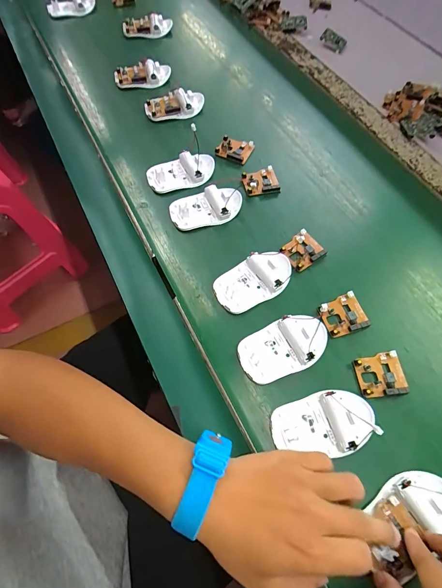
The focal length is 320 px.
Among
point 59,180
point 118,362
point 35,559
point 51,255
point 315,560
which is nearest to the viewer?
point 315,560

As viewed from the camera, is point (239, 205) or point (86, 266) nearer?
point (239, 205)

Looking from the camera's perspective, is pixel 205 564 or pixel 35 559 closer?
pixel 35 559

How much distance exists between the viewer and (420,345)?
35.7 cm

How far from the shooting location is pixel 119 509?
1.304 feet

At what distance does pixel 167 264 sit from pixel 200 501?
259 millimetres

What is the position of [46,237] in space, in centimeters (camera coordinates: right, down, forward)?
(-58.4, -19.0, 106.8)

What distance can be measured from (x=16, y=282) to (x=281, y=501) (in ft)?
3.885

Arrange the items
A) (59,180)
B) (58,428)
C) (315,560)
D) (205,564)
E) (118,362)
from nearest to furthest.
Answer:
(315,560) < (58,428) < (205,564) < (118,362) < (59,180)

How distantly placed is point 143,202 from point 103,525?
41.0 cm

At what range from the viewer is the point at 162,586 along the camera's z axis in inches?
17.17

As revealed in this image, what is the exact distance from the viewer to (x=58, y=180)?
141.8 centimetres

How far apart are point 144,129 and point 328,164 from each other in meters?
0.308

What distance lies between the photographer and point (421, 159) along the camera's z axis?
0.498 meters

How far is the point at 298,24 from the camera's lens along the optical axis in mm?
669

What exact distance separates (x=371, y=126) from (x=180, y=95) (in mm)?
324

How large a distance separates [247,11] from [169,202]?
1.892 feet

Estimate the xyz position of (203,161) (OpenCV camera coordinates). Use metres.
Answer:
(-0.025, -0.192, 0.465)

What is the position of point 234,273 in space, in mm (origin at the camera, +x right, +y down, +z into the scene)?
(16, -25, 390)

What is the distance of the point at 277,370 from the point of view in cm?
33.7

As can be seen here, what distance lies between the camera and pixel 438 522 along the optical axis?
268 millimetres

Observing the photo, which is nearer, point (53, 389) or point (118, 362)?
point (53, 389)

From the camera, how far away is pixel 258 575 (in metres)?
0.217
